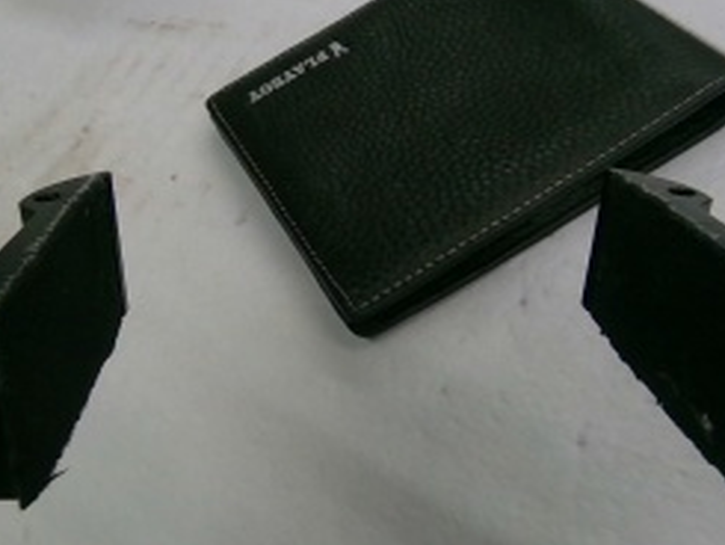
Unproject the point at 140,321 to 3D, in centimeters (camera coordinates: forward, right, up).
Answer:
(16.9, -6.0, -1.3)

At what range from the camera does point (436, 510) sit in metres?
0.131

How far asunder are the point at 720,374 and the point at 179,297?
5.05 inches

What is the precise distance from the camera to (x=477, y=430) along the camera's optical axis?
0.452 ft

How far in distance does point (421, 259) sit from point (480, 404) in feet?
0.109

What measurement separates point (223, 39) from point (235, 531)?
6.57 inches

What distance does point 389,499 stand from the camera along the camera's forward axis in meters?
0.134

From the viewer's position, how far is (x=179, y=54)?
8.94 inches

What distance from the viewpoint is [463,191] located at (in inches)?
5.93

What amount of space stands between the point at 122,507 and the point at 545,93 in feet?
0.460

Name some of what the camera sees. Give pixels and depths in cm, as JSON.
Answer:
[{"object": "wallet", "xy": [477, 108], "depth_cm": 16.3}]

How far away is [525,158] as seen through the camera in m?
0.152

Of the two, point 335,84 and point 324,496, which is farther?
point 335,84

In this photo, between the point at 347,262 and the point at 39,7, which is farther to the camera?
the point at 39,7

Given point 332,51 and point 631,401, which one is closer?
point 631,401

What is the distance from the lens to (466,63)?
0.566 feet

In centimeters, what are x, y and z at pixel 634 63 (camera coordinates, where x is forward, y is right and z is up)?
(15.9, 6.5, 5.0)

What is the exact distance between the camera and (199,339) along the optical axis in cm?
16.2
